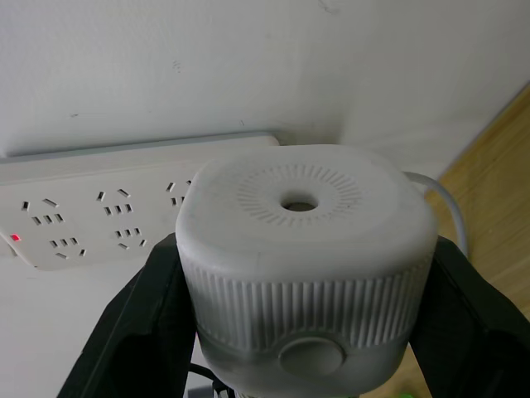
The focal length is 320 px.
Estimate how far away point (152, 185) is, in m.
0.19
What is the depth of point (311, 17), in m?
0.16
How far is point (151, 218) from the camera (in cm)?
20.7
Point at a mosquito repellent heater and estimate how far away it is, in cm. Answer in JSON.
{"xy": [306, 244], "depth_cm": 6.3}
